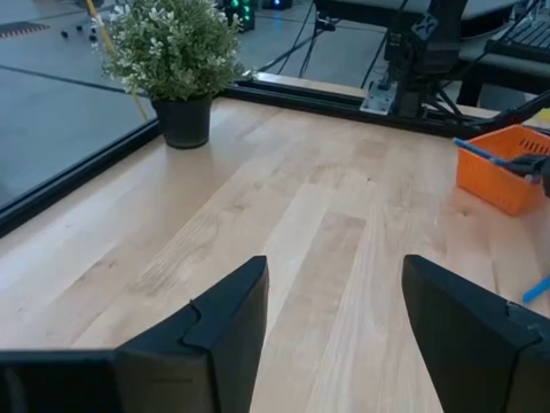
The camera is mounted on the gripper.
Prompt: How far sideways must you move the gripper to be aligned with the potted plant?
Response: left: 167mm

Prompt: Which vertical way does the arm shift, in its camera's picture, to aim straight at the potted plant?
Response: up

Prompt: Gripper-to-blue pen at (545, 285) alignment offset, please.
Response: right: 228mm, down: 139mm

Prompt: Should the hand be moved left or right to match up with the orange basket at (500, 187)?
Response: right

